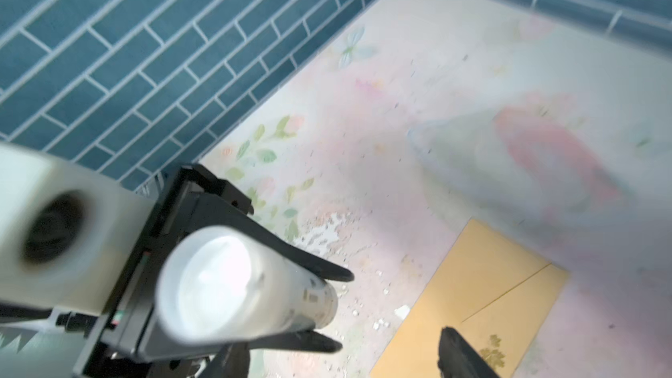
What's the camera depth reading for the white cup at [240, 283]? About 68 millimeters.
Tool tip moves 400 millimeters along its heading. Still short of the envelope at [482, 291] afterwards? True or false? False.
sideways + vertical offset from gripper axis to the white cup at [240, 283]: 24 millimeters to the left, 37 millimeters up.
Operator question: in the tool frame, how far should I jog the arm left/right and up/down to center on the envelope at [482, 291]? 168 millimeters to the right, 153 millimeters down.
